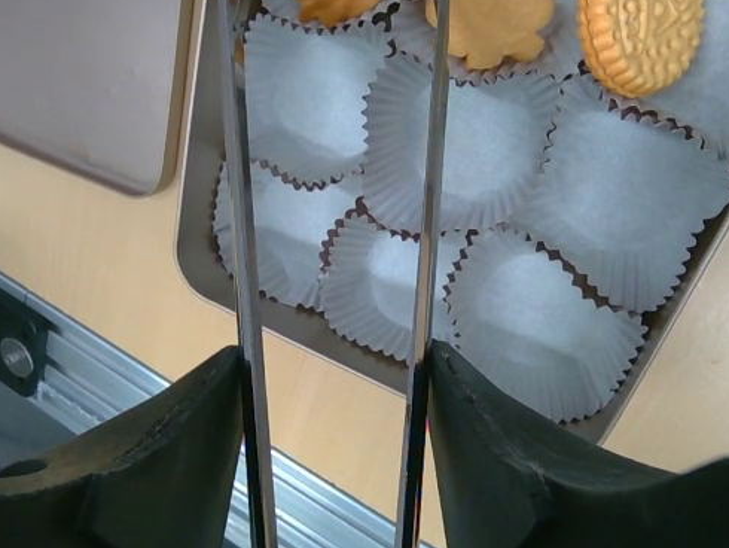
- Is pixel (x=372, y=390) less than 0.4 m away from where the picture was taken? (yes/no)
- yes
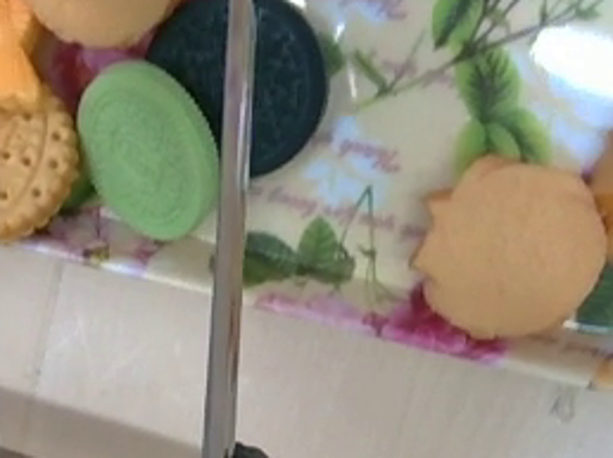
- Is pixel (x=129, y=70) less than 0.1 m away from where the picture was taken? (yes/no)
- no
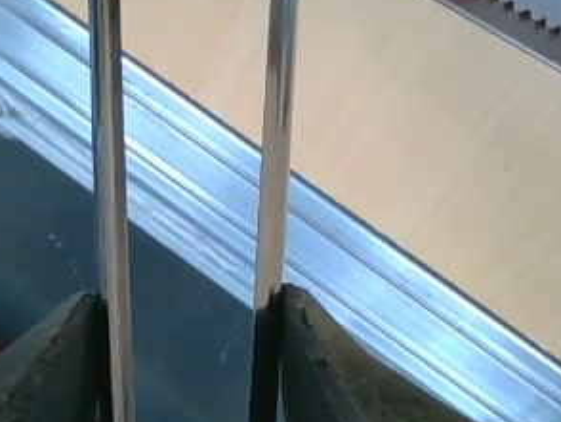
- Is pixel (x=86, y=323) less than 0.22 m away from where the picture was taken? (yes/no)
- yes
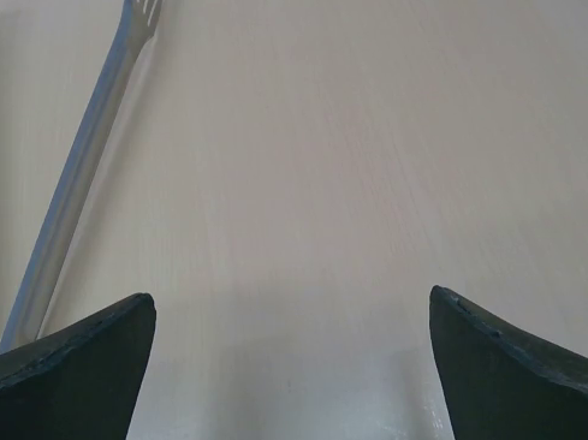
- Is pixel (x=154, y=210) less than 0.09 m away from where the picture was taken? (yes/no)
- no
